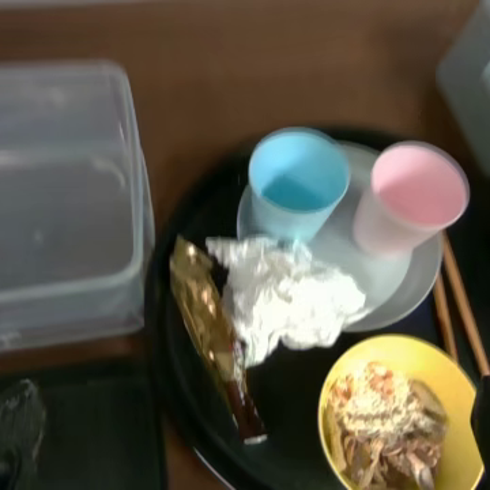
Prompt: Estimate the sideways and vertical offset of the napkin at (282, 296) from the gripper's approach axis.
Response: right: 1.5 cm; down: 11.0 cm

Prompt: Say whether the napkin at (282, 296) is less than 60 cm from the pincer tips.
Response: yes

